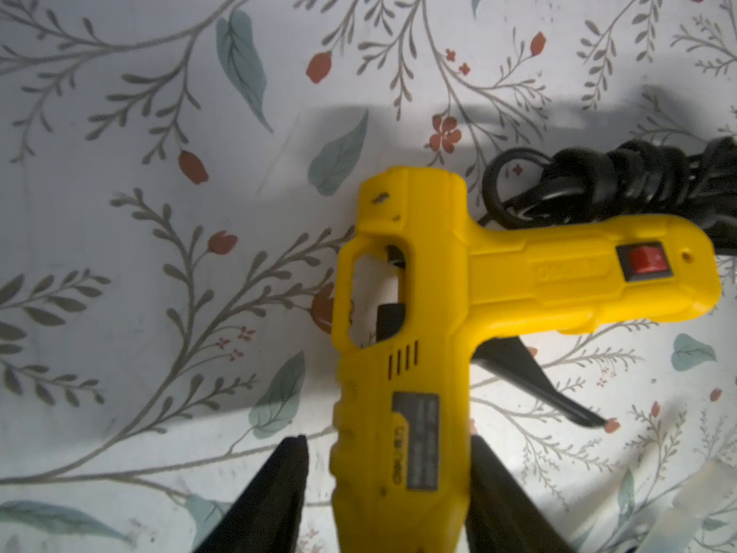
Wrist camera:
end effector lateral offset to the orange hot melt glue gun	32 millimeters to the right
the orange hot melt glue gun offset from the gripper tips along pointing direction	17 millimeters
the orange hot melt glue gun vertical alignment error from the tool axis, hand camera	45 millimeters up
